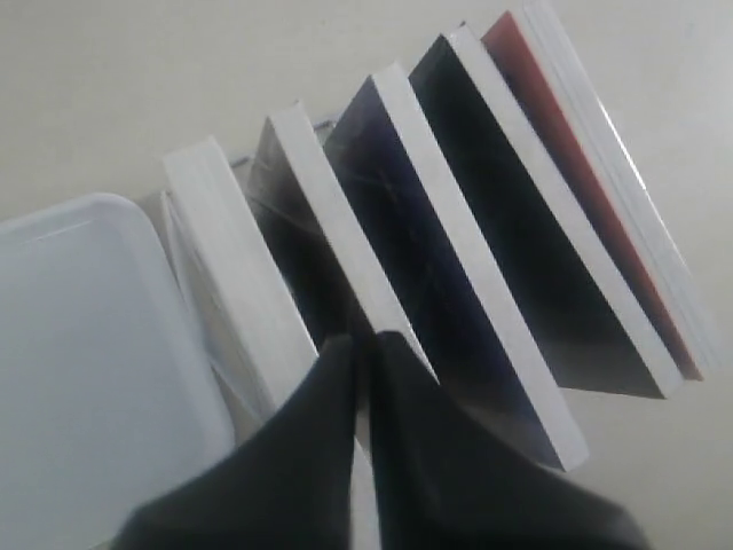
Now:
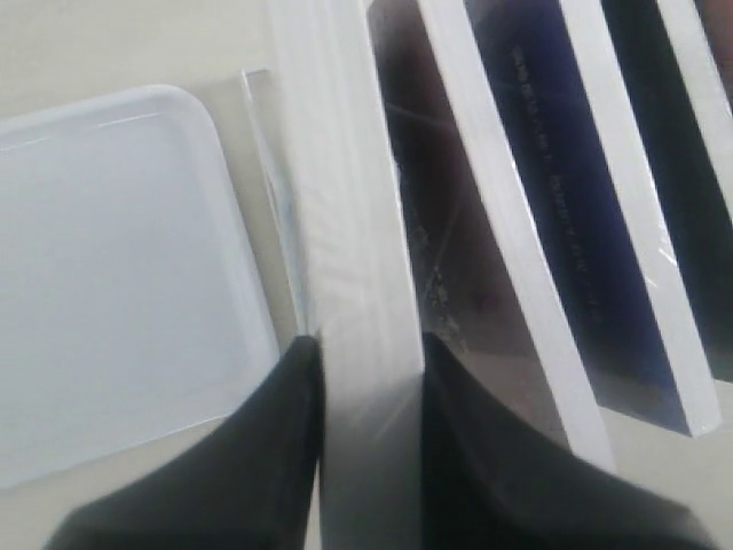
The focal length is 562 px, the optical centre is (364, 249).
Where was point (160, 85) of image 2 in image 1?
[97, 193]
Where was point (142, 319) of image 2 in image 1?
[97, 414]
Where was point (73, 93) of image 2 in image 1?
[13, 209]
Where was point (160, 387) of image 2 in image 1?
[121, 479]
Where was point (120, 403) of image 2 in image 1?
[83, 501]
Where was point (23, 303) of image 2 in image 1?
out of view
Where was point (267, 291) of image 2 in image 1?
[216, 371]
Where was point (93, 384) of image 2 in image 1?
[54, 485]
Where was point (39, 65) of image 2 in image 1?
out of view
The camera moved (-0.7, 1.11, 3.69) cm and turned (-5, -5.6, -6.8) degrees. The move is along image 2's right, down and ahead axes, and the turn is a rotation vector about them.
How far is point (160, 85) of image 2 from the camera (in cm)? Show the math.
In image 1: (97, 193)
Lens distortion: small
Corrected for the turn = (97, 193) rotated by (5, 5.6, 6.8) degrees = (169, 119)
Shift in y = 119 - 85 = 34 px
Pixels from centre = 119 - 249 = -130 px
Depth = (focal length × move down - pixels from centre × move ahead) / shift = (562 × 1.11 - (-130) × 3.69) / 34 = (623.82 - (-479.7)) / 34 = 1103.52 / 34 = 32.5 cm
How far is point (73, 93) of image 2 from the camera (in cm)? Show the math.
In image 1: (13, 209)
Lens distortion: small
Corrected for the turn = (13, 209) rotated by (5, 5.6, 6.8) degrees = (91, 126)
Shift in y = 126 - 93 = 33 px
Pixels from centre = 126 - 249 = -123 px
Depth = (focal length × move down - pixels from centre × move ahead) / shift = (562 × 1.11 - (-123) × 3.69) / 33 = (623.82 - (-453.87)) / 33 = 1077.69 / 33 = 32.7 cm
